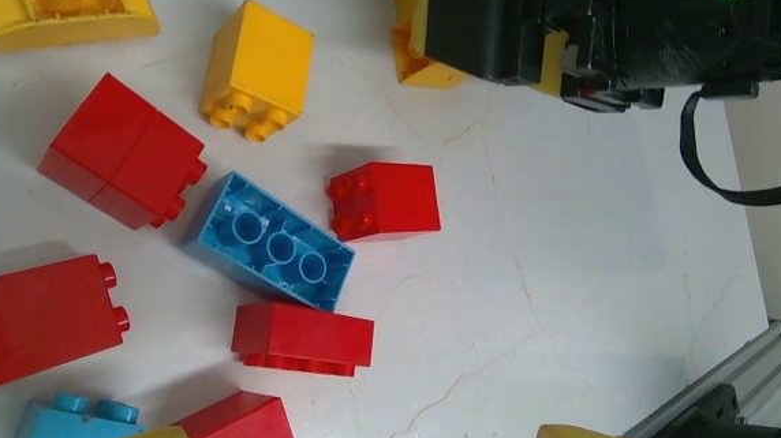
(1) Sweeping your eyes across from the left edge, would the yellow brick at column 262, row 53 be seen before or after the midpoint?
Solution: before
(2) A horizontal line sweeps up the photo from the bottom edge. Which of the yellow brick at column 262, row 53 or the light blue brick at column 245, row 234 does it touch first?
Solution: the light blue brick
